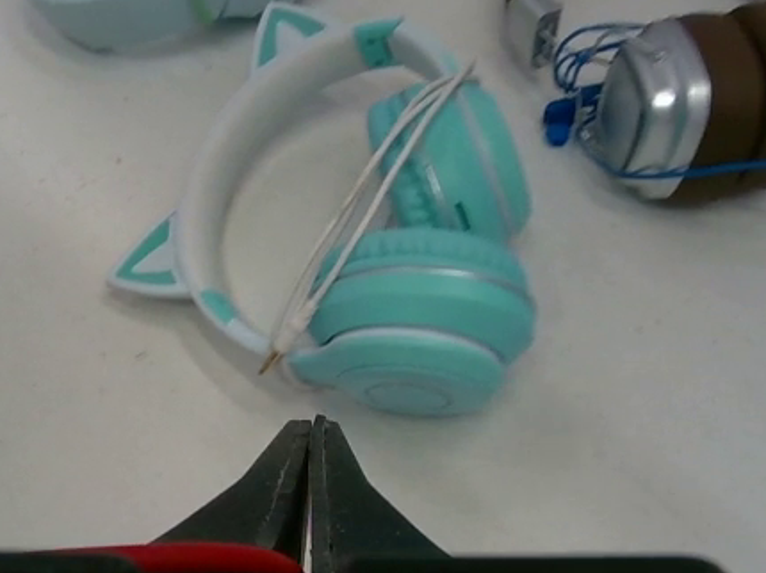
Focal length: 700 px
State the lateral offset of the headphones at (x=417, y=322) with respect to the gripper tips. right 3.2 cm
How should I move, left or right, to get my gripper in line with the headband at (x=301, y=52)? left
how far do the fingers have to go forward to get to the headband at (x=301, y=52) 25.1 cm
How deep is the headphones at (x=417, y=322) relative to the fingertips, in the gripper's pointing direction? 7.9 cm
